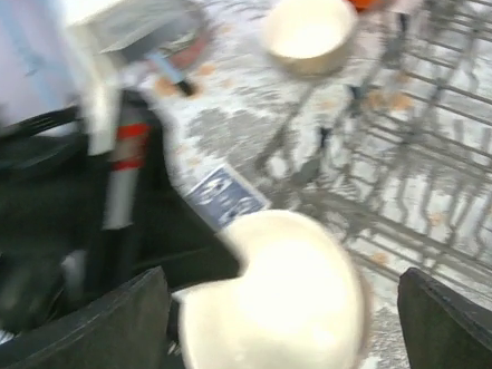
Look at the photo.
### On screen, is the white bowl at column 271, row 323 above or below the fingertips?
Below.

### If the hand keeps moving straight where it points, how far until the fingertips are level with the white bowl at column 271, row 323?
6.5 cm.

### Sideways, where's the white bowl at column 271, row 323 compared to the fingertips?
0.8 cm left.

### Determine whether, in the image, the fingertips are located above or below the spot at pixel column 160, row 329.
Above.

